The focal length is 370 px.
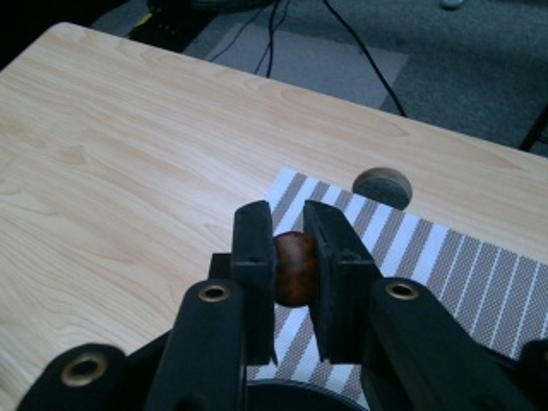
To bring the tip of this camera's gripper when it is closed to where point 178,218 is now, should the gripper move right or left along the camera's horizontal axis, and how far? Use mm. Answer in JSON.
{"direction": "left", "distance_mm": 91}

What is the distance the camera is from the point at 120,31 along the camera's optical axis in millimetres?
1597

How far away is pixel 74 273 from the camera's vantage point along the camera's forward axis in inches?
12.99

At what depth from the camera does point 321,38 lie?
141.4 centimetres

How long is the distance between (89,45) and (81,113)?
0.440ft

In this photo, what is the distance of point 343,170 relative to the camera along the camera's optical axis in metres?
0.342

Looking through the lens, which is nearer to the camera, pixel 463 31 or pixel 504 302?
pixel 504 302

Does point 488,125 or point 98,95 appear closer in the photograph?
point 98,95

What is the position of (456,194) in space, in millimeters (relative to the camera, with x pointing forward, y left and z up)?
(316, -151, 9)

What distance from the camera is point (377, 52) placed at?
1.337 metres

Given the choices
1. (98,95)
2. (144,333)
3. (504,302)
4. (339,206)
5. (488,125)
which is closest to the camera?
(504,302)

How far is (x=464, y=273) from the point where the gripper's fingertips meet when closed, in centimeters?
22.4

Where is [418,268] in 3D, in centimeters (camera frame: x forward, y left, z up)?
(29.0, -11.0, -4.8)

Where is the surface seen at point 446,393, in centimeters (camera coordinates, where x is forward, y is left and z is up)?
(4.9, -2.2, -2.4)

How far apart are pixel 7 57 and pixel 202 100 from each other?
4.020 feet

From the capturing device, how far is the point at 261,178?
0.351m

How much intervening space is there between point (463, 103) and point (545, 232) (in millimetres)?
1016

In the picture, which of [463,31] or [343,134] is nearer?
[343,134]

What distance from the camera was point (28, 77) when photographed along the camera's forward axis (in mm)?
489

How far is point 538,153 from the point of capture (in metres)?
1.045

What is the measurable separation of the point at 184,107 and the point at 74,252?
7.59 inches

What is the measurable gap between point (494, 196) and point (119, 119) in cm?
38.6

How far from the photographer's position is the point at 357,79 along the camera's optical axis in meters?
1.282

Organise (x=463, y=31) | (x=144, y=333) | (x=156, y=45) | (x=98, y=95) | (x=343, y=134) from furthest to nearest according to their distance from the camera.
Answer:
(x=156, y=45), (x=463, y=31), (x=98, y=95), (x=343, y=134), (x=144, y=333)

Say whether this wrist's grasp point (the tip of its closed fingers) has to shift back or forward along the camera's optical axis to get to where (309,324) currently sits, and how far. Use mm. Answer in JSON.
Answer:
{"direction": "forward", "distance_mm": 167}

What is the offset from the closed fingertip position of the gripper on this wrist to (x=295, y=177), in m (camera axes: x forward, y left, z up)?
(0.234, -0.016, 0.033)

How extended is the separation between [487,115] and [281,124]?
1.002m
